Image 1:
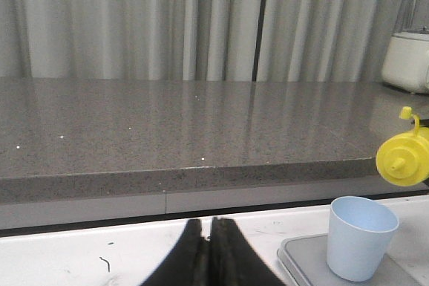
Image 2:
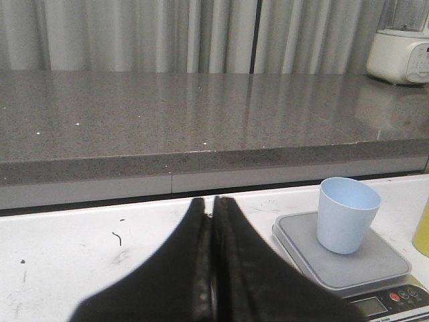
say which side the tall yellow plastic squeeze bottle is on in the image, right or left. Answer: Right
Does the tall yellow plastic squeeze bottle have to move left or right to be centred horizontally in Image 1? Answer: Left
